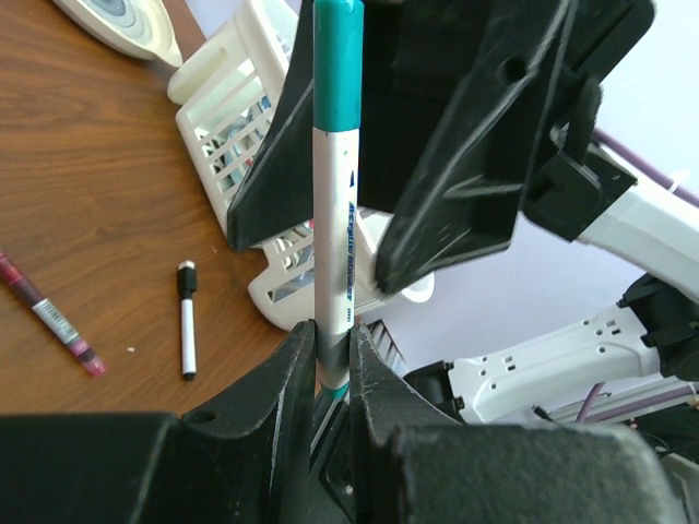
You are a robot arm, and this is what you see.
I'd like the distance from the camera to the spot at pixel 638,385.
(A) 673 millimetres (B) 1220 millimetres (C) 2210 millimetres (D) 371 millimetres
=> A
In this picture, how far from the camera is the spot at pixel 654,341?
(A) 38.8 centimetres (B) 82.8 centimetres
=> A
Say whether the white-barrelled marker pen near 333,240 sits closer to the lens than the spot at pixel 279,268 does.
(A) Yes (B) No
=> A
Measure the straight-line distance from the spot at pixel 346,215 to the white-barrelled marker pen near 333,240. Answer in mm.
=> 8 millimetres.
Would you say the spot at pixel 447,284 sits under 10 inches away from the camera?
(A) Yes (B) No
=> B
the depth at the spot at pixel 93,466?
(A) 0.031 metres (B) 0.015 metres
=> A
